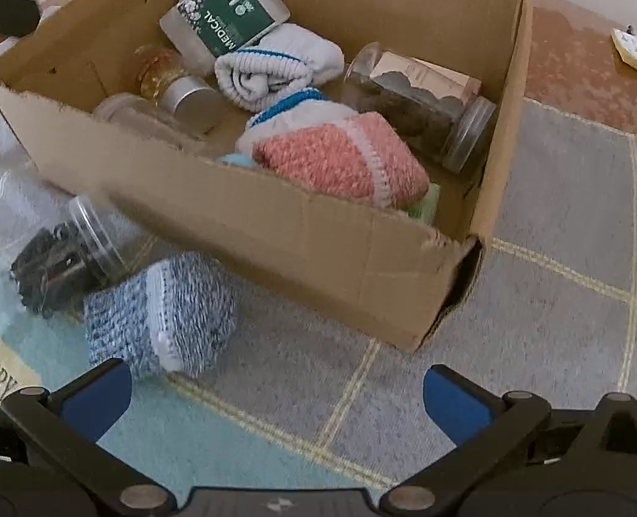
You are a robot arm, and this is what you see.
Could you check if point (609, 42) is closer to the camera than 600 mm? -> yes
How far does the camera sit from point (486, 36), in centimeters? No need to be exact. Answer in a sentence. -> Looking through the camera, point (486, 36) is about 27 cm away.
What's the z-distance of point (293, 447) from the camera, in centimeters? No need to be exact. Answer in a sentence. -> Point (293, 447) has a depth from the camera of 20 cm.
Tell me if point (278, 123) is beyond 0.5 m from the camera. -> no
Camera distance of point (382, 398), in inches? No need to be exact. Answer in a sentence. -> Point (382, 398) appears at a camera distance of 8 in.
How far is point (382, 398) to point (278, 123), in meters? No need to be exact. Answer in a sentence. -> The actual distance between point (382, 398) and point (278, 123) is close to 0.17 m.
